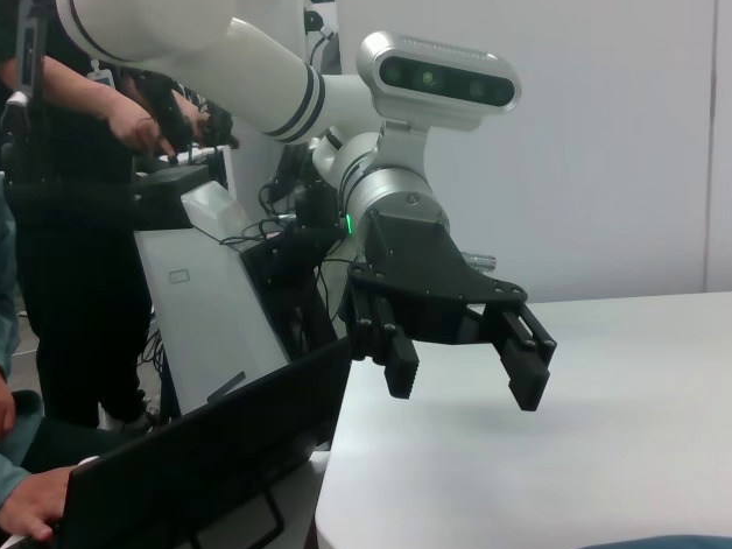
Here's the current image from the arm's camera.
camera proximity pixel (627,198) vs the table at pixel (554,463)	the table at pixel (554,463)
